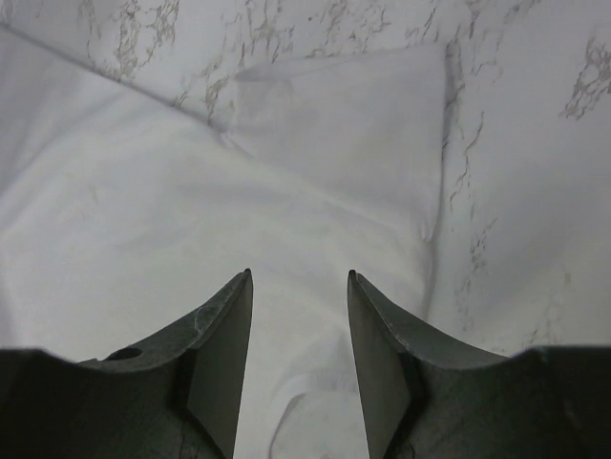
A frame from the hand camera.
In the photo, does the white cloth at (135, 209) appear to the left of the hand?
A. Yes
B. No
A
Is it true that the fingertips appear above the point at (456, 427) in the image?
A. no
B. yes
B
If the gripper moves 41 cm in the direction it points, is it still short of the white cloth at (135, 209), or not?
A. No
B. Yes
A
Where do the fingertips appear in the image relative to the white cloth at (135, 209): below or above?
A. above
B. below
B
